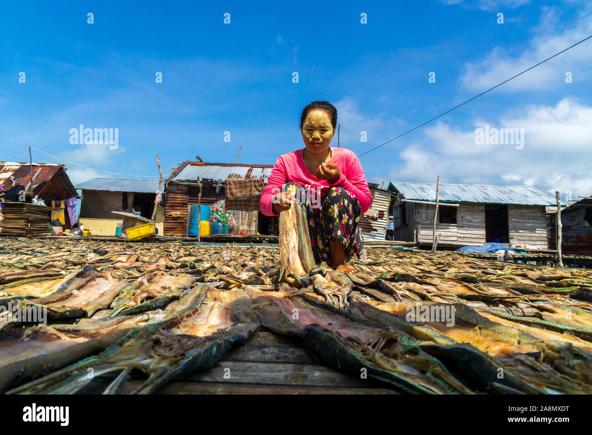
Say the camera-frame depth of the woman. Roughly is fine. I'd estimate 2.2 m.
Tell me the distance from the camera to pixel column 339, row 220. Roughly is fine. I'd estimate 2.1 m.
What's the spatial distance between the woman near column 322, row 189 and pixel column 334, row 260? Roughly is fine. About 0.4 m apart.
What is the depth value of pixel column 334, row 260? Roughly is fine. Looks like 2.1 m.
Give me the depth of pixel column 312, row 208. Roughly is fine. 2.2 m.
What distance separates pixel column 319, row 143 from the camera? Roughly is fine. I'd estimate 2.1 m.
